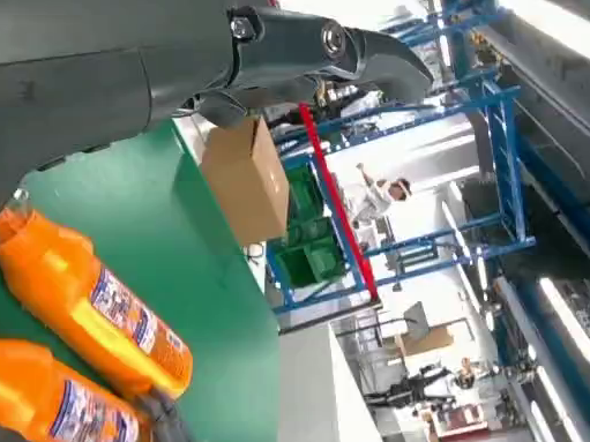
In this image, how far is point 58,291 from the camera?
41.7cm

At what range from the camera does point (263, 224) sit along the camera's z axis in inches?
41.31

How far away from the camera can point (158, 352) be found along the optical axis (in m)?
0.50

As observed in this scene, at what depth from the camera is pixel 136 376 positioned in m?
0.48

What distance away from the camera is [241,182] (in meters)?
1.00

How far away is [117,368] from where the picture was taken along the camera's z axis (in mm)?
470
